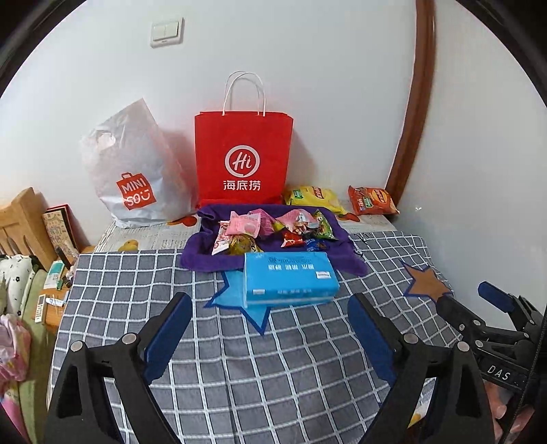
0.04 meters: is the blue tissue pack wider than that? Yes
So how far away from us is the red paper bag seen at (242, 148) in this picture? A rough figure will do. 0.47 meters
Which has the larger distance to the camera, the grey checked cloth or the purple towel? The purple towel
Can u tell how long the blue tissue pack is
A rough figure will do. 0.16 meters
